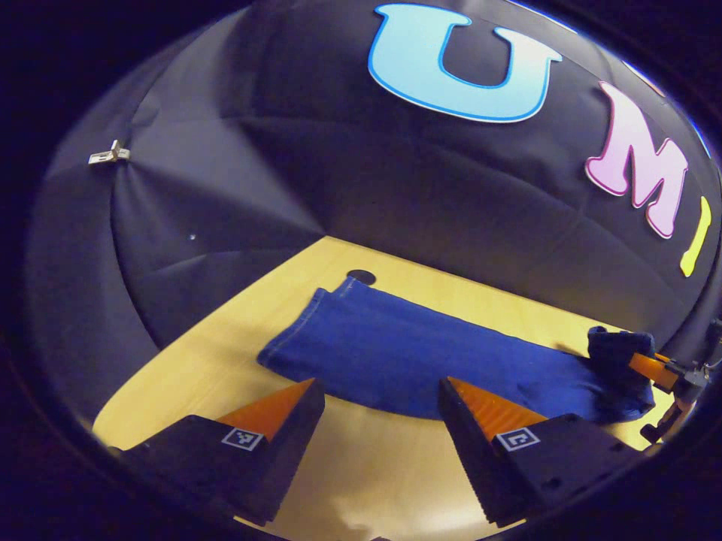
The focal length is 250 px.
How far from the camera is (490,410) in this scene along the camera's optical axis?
0.286ft

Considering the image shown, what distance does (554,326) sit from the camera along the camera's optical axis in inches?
14.96

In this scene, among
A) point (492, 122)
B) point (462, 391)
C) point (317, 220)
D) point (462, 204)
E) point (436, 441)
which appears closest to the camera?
point (462, 391)

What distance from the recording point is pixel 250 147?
0.421 meters

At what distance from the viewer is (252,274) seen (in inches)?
21.78

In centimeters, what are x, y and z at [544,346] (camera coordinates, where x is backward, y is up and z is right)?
(-32.4, -15.4, 32.7)

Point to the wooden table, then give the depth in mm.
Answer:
(219, 353), 235 mm

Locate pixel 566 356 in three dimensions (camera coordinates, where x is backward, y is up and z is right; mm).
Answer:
(-287, -174, 362)

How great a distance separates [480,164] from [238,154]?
0.477 metres

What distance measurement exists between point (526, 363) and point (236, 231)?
2.102ft

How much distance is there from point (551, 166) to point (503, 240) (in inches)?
7.67

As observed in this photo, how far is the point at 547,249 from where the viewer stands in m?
0.373

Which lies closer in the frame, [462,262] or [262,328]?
[262,328]

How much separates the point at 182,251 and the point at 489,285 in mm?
718

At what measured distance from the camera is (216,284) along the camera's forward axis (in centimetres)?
50.2

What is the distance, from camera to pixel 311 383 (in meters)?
0.134

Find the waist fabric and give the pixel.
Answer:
[617, 346]

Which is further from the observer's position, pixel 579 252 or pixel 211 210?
pixel 211 210

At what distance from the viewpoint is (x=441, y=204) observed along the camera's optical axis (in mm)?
411
